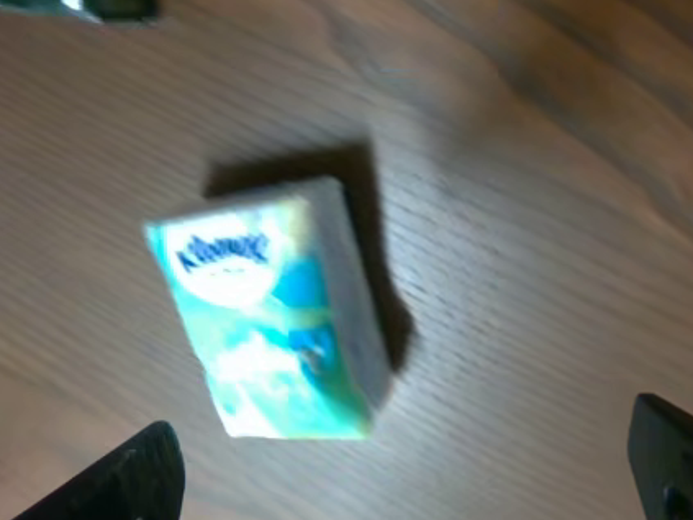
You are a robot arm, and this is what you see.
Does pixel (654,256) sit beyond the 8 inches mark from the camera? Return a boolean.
false
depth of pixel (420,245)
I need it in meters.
Looks like 0.154 meters.
